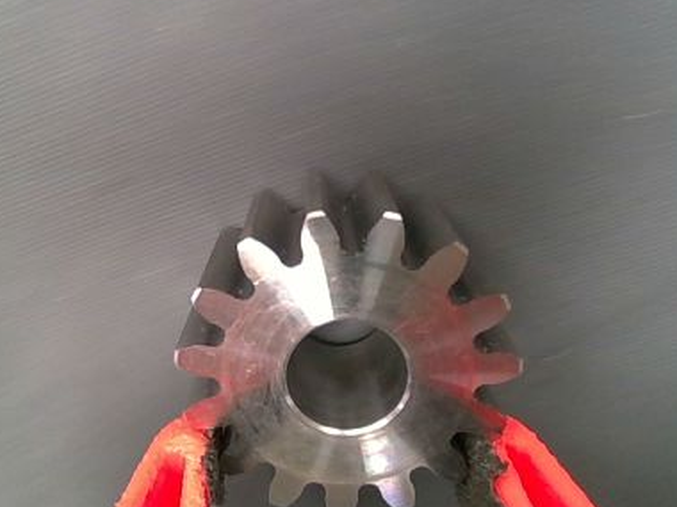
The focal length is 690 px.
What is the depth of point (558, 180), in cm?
10.3
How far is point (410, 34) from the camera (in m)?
0.098
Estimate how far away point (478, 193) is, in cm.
10.5
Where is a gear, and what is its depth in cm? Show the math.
Position in the image: (346, 362)
Edge pixels: (248, 218), (440, 474)
Size in the image = √((440 - 248)² + (474 - 218)²) = 320 px
Real size ≈ 4.0 cm
Distance from the camera = focal length · real size / size in the image = 690 · 4.0 / 320 = 8.6 cm
